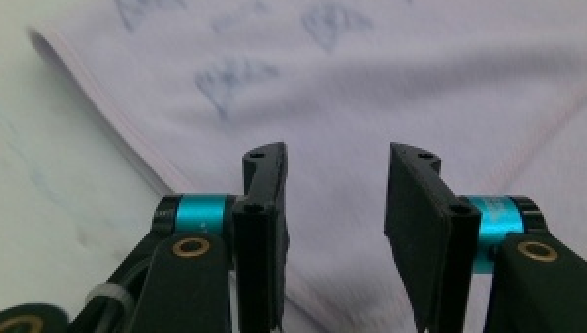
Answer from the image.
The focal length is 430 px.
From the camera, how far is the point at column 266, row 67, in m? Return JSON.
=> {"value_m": 0.177}
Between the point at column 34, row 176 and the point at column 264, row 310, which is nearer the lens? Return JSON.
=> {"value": "point at column 264, row 310"}
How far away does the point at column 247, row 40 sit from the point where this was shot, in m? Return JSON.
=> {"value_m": 0.184}
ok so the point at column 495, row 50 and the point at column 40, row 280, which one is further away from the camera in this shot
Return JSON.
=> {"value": "point at column 495, row 50"}
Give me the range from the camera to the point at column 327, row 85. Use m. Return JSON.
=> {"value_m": 0.173}
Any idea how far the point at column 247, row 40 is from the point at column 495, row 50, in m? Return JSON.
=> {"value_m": 0.108}
